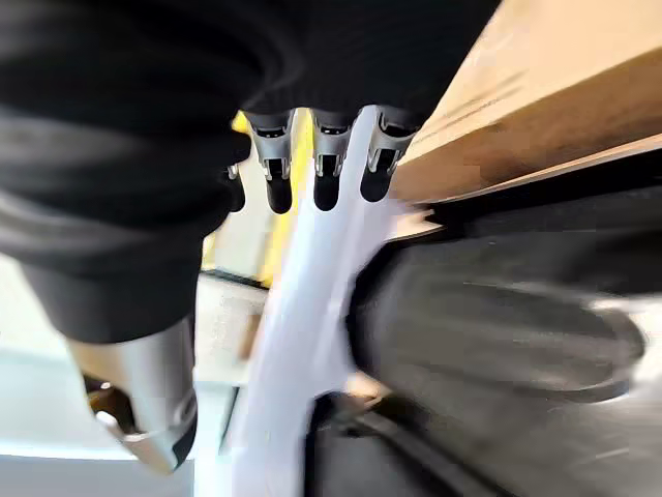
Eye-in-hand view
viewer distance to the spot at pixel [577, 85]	0.18 metres
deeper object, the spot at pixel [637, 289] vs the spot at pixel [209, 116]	The spot at pixel [637, 289]
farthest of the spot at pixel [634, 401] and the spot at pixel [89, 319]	The spot at pixel [634, 401]
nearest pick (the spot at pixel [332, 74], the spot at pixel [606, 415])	The spot at pixel [332, 74]
